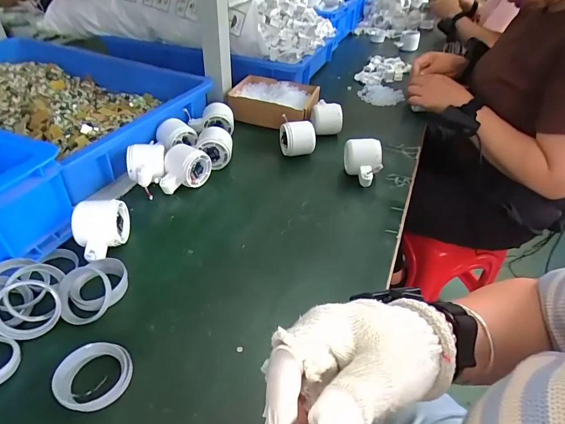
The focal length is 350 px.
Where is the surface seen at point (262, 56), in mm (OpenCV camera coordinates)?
(-47, -373, 850)

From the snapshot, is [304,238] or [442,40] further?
[442,40]

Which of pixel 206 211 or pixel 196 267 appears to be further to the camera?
pixel 206 211

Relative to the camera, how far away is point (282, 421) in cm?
17.6

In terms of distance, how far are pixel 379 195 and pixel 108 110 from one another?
0.557 m

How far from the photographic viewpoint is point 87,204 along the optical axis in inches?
17.58

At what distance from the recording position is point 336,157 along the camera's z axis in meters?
0.687

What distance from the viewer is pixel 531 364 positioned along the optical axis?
0.771 ft

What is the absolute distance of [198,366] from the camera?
351mm

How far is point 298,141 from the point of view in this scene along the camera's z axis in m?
0.636

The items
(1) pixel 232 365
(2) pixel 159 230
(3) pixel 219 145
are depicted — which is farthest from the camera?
(3) pixel 219 145

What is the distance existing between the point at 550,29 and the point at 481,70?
0.179 metres

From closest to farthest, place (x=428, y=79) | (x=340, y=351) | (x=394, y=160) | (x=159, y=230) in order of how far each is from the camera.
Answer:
(x=340, y=351)
(x=159, y=230)
(x=394, y=160)
(x=428, y=79)

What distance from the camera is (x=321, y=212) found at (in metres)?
0.546

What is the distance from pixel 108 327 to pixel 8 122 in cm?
48.6

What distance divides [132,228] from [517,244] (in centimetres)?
92.5

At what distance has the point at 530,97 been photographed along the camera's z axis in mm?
691

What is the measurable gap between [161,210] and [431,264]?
0.797 meters

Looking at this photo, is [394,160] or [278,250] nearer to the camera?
[278,250]

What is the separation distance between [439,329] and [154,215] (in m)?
0.430

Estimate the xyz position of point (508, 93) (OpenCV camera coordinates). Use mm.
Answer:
(459, -242, 721)

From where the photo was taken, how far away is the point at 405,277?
110.8 centimetres

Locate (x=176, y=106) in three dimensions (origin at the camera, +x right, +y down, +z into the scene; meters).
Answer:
(-0.195, -0.193, 0.650)
